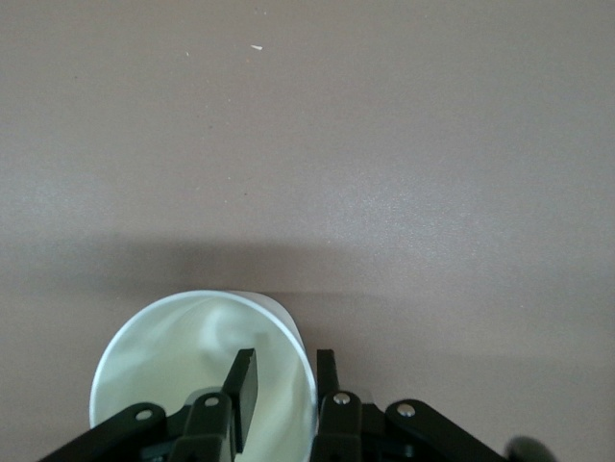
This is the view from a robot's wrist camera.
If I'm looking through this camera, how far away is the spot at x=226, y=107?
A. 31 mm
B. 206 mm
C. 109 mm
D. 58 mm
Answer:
B
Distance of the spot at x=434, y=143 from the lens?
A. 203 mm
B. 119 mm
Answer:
A
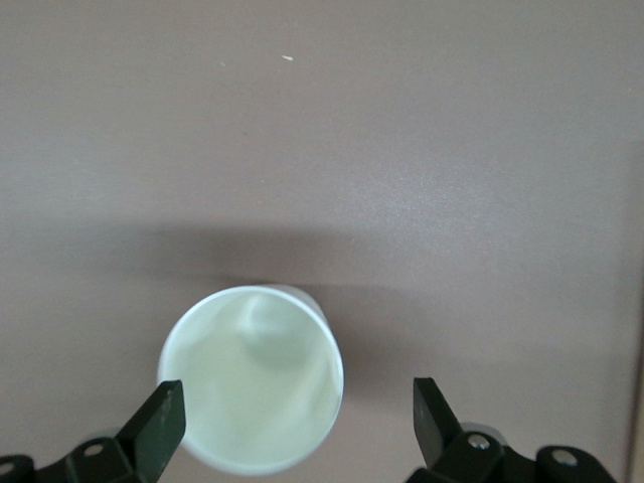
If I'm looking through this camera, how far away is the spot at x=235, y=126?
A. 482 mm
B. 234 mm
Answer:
B
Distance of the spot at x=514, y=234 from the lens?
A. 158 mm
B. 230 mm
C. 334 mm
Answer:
B
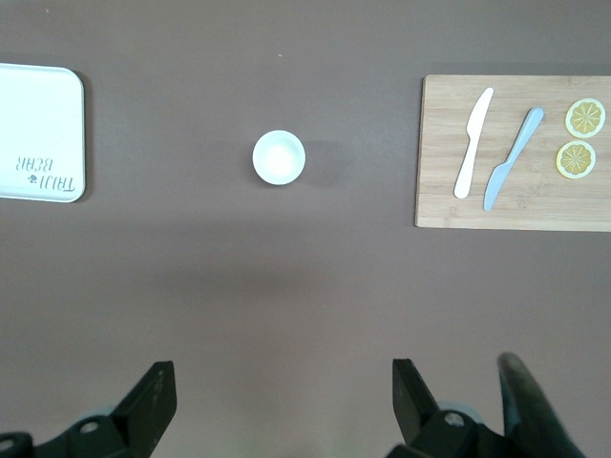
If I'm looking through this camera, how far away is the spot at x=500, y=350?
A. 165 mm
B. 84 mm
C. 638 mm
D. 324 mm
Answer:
C
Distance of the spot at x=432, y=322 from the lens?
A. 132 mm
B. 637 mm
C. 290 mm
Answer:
B
